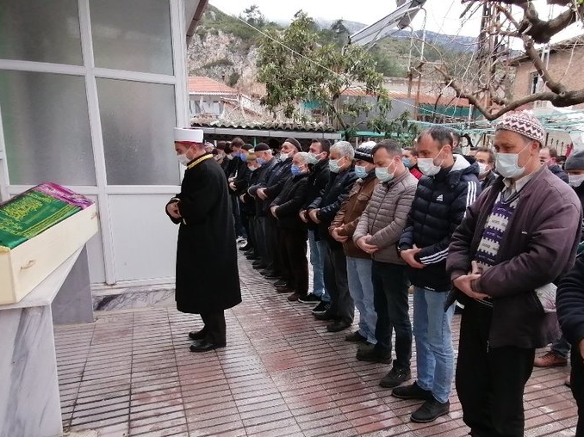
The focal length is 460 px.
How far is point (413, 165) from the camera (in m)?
4.781
